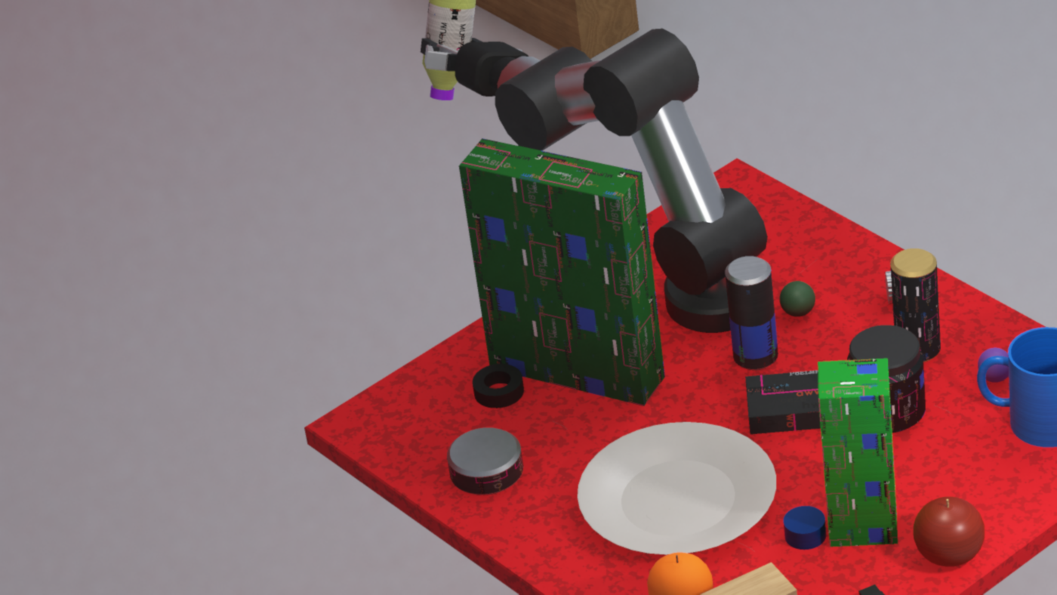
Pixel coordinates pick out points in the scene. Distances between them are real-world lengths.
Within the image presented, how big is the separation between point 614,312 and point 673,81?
284mm

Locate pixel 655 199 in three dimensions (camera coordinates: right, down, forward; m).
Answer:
(0.203, -0.156, 5.313)

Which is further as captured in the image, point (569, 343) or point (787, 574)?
point (569, 343)

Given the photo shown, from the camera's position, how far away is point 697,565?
3.56m

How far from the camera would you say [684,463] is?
3.78 metres

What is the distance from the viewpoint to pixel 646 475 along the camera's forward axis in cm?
377.1

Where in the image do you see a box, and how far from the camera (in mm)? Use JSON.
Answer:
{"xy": [564, 269], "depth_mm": 3799}

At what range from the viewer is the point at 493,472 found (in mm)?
3761

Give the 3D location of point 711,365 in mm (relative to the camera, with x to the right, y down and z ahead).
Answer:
(215, 79, 3920)

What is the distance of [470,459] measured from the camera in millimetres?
3780

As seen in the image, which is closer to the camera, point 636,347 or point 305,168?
point 636,347

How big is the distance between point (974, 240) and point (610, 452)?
4.910 ft

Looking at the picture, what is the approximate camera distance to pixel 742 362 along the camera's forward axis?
12.786ft

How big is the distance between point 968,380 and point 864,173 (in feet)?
4.89

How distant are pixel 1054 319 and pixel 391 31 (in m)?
1.41

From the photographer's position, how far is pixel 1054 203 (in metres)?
5.19

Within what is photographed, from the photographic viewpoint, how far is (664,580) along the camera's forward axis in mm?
3552

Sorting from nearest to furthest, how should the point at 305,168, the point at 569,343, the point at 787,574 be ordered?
the point at 787,574
the point at 569,343
the point at 305,168
